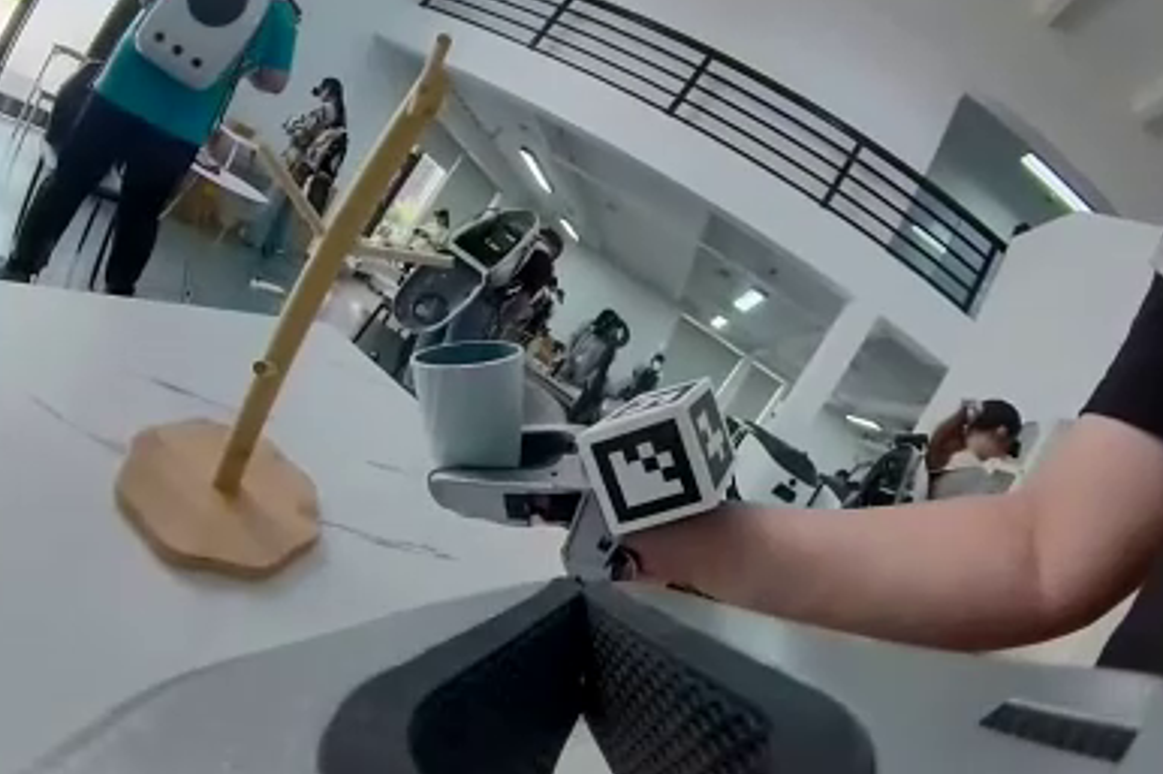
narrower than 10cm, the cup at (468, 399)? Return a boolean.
True

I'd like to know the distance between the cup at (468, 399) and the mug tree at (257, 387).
14.6cm

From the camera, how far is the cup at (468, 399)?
28.9cm

